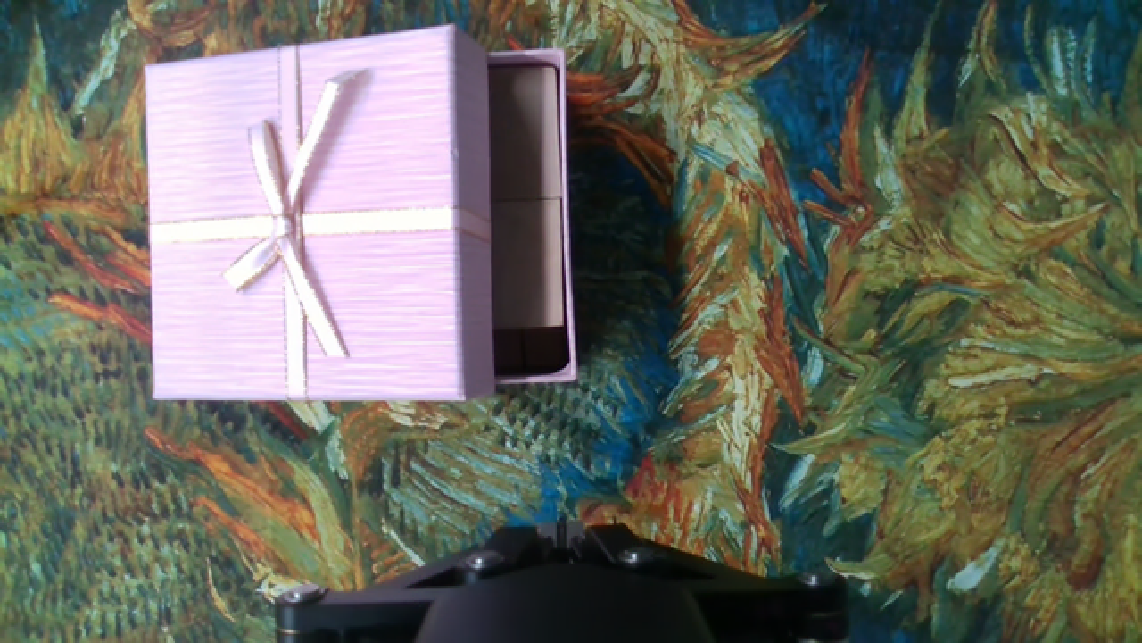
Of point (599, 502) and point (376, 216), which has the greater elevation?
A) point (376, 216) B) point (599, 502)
A)
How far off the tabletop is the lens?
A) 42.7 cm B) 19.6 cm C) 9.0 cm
A)
